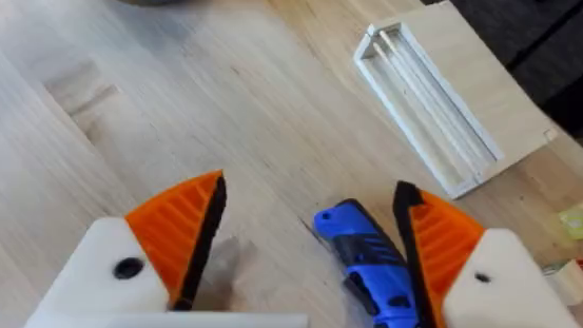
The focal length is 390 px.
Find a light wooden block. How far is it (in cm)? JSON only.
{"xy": [471, 121], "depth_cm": 36.1}
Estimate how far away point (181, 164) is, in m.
0.333
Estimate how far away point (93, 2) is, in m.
0.376
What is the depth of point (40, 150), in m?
0.312
